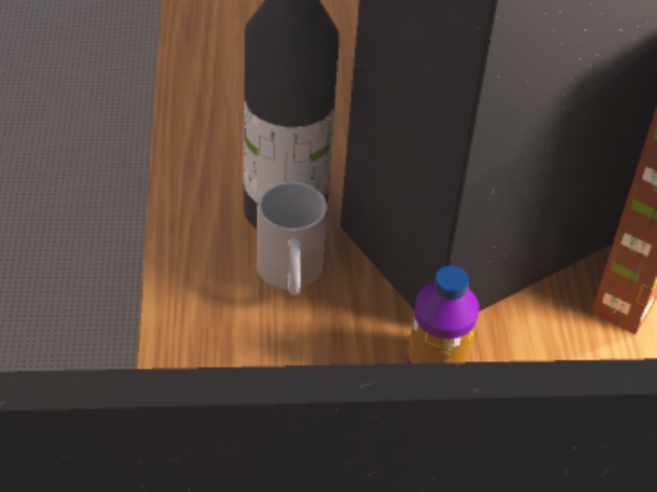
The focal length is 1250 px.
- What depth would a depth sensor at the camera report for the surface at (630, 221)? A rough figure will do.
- Seen from the camera, the surface at (630, 221) lies at a depth of 1.2 m.
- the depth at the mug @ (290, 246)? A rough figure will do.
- The distance between the lens and the mug @ (290, 246) is 1.2 m.
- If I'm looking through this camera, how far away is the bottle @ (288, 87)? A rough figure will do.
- The depth of the bottle @ (288, 87) is 1.2 m.
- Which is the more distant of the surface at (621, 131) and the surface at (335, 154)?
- Of the two, the surface at (621, 131) and the surface at (335, 154), the farther is the surface at (335, 154).
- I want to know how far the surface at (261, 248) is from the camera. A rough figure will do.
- In this image, the depth of the surface at (261, 248) is roughly 1.3 m.
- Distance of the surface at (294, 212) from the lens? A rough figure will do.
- The surface at (294, 212) lies at roughly 1.3 m from the camera.
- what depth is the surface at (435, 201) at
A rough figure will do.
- From where the picture was taken, the surface at (435, 201) is about 1.1 m away.
